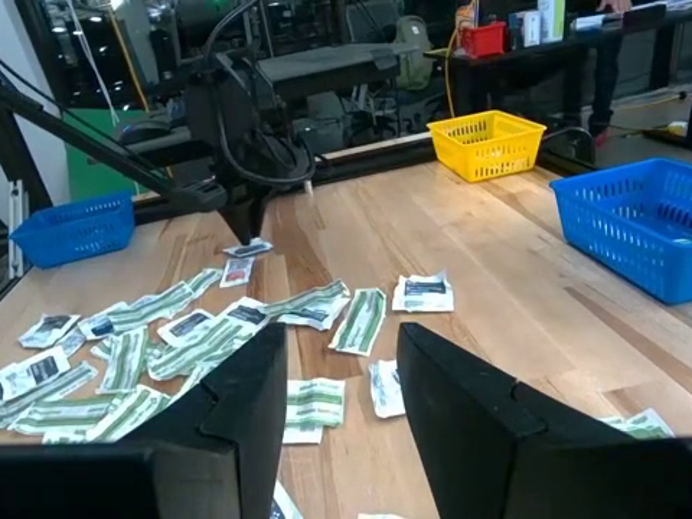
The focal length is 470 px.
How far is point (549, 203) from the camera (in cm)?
51.8
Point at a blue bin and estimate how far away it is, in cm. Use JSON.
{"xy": [659, 215], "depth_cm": 42.9}
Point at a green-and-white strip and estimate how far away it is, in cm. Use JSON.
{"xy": [127, 353], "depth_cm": 41.0}
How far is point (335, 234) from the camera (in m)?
0.559
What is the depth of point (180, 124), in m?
1.118
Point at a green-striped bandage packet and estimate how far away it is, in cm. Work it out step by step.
Pixel: (361, 325)
Endpoints: (346, 315), (380, 329)
Size in the image = √((380 − 346)² + (329 − 315)²) = 37 px
True size ≈ 3.1 cm
Distance from the camera = focal length × true size ÷ size in the image = 470 × 3.1 ÷ 37 = 39.4 cm
